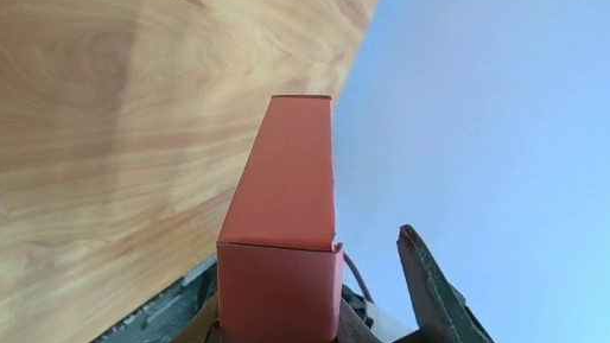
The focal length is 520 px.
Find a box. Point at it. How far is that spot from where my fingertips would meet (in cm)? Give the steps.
Where the fingertips would meet: pixel (277, 296), depth ≈ 14.9 cm
Box: pixel (280, 267), depth ≈ 10.8 cm
Ahead = object depth − fingertip depth = 10.8 − 14.9 = -4.1 cm
Right of the fingertips ≈ 0.1 cm
Down from the fingertips ≈ -1.1 cm
Distance = √(ahead² + right² + down²) = √((-4.1)² + 0.1² + (-1.1)²) = 4.2 cm
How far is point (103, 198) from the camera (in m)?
0.25
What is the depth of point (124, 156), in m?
0.25
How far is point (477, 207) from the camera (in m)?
0.78
